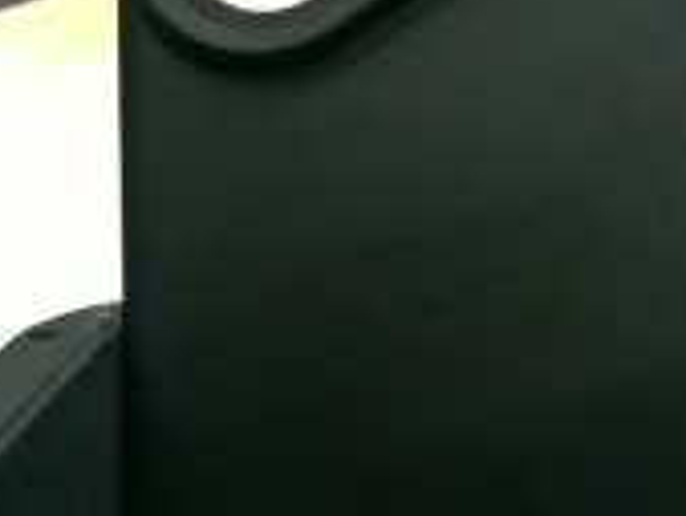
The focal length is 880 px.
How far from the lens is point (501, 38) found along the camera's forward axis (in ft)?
0.279

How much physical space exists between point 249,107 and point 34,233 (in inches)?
8.30

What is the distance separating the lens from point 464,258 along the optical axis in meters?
0.085

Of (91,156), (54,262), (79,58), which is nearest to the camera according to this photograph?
(54,262)

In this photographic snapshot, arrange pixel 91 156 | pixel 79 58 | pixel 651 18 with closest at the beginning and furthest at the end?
pixel 651 18
pixel 91 156
pixel 79 58

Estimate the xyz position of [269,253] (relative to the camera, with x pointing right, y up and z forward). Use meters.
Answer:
(-0.007, 0.000, 0.087)

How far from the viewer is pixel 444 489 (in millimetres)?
86

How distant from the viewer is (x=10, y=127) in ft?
1.045

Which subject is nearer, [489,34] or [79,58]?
[489,34]

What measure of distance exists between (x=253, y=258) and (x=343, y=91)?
0.018 metres

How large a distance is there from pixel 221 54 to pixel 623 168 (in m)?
0.040

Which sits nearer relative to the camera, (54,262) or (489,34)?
(489,34)

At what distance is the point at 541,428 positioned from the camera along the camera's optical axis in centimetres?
8.5

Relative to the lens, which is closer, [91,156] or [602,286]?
[602,286]

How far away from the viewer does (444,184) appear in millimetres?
86

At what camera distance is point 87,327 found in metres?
0.090

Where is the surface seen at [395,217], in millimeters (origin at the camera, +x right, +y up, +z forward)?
(5, 4, 86)

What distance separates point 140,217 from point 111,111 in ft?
0.820

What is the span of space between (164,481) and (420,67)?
0.048 metres

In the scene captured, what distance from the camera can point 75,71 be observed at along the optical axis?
34.6cm

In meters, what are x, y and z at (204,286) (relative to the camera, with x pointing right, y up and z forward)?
(-0.013, -0.003, 0.088)

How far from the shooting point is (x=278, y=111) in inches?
3.43

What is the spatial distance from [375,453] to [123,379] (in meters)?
0.027
